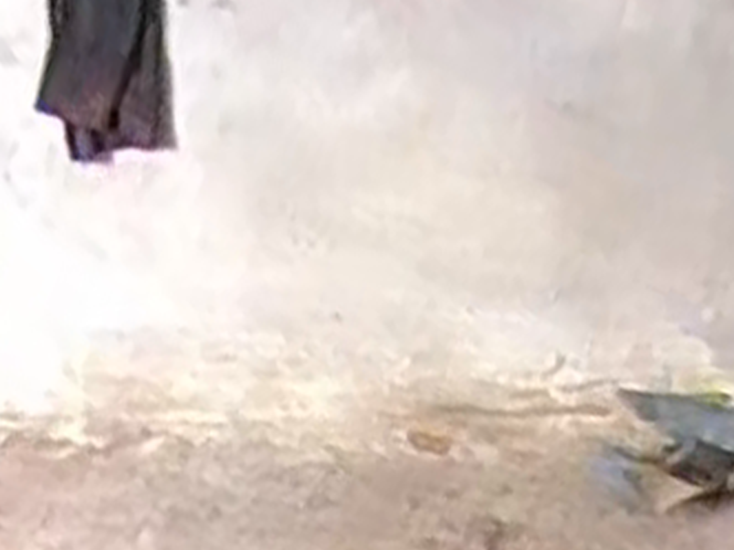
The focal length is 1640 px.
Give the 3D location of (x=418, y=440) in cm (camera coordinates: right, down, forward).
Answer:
(5.0, 16.0, 157.5)

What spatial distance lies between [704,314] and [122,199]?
1.839 feet

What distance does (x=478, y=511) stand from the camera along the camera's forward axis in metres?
1.41

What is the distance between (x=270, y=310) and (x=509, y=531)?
34.6 cm

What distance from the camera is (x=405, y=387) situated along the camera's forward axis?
1591 mm

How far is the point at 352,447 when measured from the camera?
62.45 inches

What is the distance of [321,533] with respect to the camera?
1437 mm

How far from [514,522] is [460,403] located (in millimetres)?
204

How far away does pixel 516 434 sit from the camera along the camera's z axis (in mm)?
1556

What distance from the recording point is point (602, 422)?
4.991 feet

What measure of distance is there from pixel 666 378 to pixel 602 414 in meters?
0.07

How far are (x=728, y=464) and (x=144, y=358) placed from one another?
0.58m

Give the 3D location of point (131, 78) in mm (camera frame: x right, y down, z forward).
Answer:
(-216, -182, 1536)

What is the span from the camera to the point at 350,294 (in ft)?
5.14

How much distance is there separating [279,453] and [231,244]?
20.5 centimetres

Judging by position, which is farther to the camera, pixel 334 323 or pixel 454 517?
pixel 334 323

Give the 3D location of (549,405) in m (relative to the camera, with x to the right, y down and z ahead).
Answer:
(0.174, 0.125, 1.553)

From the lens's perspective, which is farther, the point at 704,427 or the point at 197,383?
the point at 197,383

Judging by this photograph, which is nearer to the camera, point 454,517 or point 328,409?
point 454,517

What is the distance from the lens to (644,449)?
1458 millimetres

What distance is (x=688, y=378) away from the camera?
1.52m
